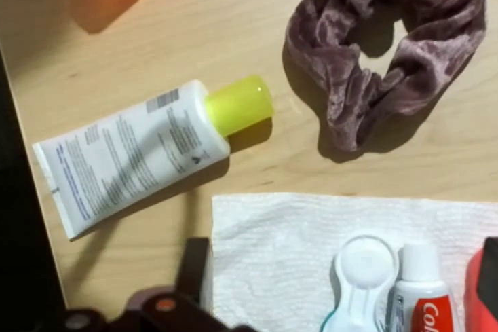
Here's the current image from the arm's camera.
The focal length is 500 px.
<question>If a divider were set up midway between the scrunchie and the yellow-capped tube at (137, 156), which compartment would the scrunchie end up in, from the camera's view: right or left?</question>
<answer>right</answer>
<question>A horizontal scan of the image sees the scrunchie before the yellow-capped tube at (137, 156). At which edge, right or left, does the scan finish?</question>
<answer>left</answer>
